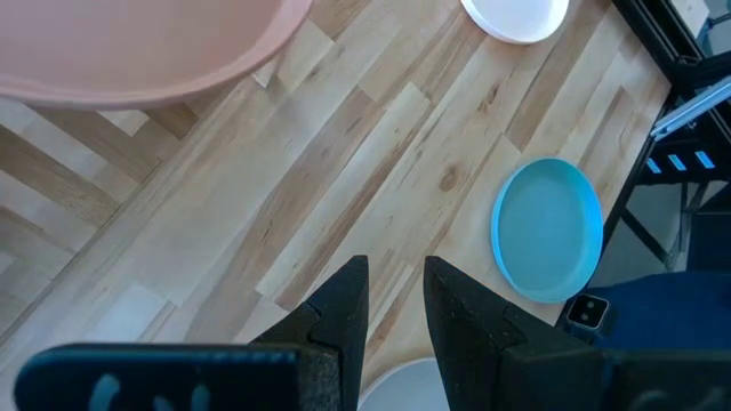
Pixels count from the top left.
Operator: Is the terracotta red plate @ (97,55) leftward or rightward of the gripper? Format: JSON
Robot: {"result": "left"}
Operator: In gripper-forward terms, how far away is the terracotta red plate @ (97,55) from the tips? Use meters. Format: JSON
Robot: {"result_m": 0.053}
